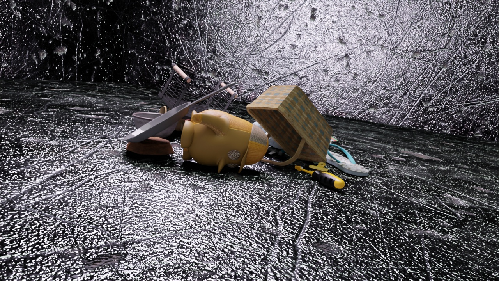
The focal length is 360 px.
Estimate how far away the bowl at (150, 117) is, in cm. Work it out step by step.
Opposite edges: (132, 113), (173, 131)
True size ≈ 14.1 cm
Size in pixels = sqrt((173 - 132)^2 + (131 - 113)^2) = 45 px
Depth = focal length * true size / size in pixels = 360 * 14.1 / 45 = 112.8 cm
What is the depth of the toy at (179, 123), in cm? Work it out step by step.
Opposite edges: (159, 109), (183, 127)
True size ≈ 10.6 cm
Size in pixels = sqrt((183 - 159)^2 + (127 - 109)^2) = 30 px
Depth = focal length * true size / size in pixels = 360 * 10.6 / 30 = 127.2 cm
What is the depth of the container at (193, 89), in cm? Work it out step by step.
Opposite edges: (163, 85), (227, 109)
True size ≈ 24.0 cm
Size in pixels = sqrt((227 - 163)^2 + (109 - 85)^2) = 68 px
Depth = focal length * true size / size in pixels = 360 * 24.0 / 68 = 127.1 cm
